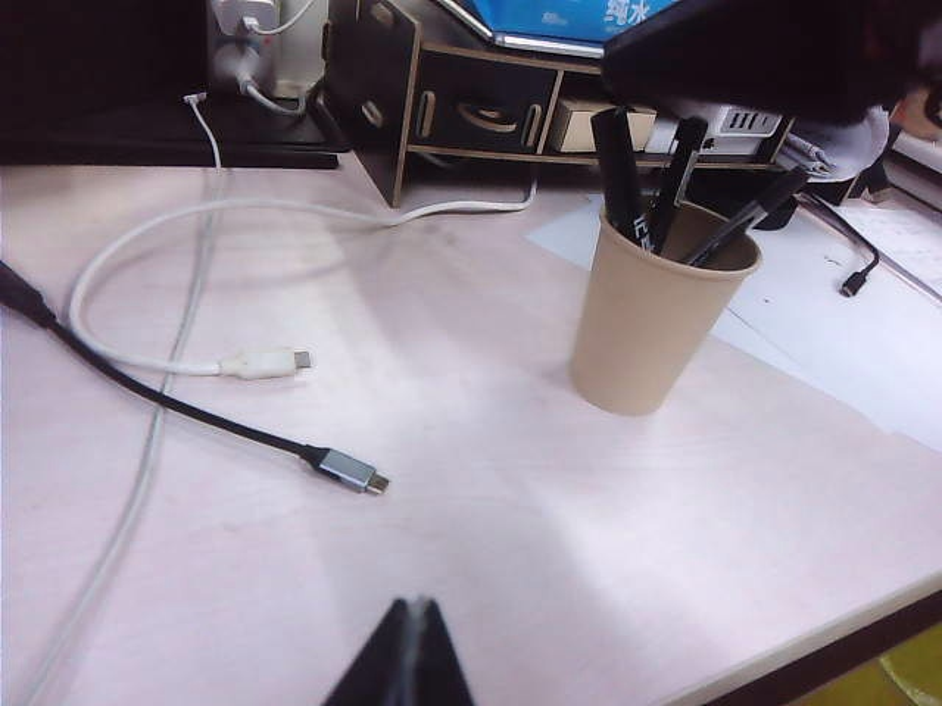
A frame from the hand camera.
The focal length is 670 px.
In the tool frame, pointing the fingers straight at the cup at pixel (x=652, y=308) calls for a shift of 0.085 metres to the right and 0.052 metres down.
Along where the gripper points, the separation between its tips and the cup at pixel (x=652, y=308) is 0.217 metres.
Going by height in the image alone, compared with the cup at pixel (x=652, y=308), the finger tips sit lower.
